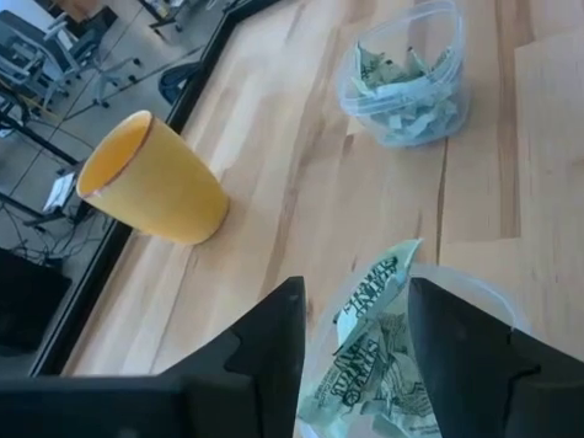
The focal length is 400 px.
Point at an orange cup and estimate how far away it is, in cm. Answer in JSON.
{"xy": [148, 182], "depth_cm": 29.7}
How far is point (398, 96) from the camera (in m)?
0.24
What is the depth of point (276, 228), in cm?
32.0
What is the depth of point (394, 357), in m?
0.16
